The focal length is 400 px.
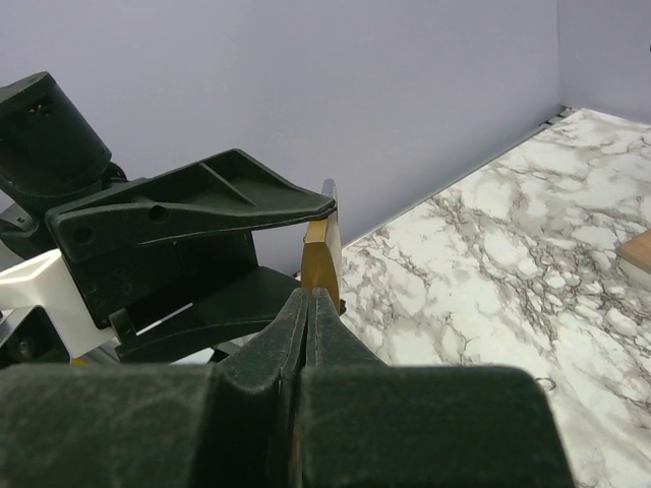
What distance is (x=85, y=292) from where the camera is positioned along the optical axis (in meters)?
0.193

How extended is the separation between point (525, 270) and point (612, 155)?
0.289 meters

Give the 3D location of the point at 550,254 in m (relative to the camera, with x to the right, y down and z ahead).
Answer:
(0.321, 0.012, 0.571)

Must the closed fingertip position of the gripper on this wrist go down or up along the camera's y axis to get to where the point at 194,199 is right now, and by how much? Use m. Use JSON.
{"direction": "up", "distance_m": 0.044}

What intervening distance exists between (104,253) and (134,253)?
1.5cm

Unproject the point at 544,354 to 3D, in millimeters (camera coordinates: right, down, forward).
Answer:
(259, 130, 474)

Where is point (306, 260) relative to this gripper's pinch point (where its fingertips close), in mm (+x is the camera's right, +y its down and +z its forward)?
(-3, -13, 21)

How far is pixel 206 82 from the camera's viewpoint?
57.6 cm

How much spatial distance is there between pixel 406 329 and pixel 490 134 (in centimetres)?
47.7

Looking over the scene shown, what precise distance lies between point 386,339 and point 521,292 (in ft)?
0.650

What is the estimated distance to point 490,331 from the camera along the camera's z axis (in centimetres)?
52.3

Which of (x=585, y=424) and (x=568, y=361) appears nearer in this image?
(x=585, y=424)

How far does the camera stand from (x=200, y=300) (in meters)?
0.239

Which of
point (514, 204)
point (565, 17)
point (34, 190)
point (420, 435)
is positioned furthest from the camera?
point (565, 17)

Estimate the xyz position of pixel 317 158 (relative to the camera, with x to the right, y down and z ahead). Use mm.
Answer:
(-18, -154, 700)

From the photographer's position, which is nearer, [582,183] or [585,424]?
[585,424]

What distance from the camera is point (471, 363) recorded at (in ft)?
1.649

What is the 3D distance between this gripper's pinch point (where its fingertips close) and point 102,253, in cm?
10.5

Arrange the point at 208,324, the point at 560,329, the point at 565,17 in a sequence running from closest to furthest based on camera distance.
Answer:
the point at 208,324 < the point at 560,329 < the point at 565,17

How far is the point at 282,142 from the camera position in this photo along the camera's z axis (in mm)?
662

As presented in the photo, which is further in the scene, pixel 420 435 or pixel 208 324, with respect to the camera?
pixel 208 324

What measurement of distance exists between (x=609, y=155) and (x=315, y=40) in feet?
1.715

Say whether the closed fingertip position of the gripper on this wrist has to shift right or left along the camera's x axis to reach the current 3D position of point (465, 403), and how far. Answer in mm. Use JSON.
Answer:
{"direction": "right", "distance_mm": 17}

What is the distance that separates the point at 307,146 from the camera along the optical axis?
26.87 inches

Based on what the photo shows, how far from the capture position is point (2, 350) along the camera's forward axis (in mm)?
168

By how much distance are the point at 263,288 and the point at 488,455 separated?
0.217 metres

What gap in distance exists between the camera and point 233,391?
4.0cm
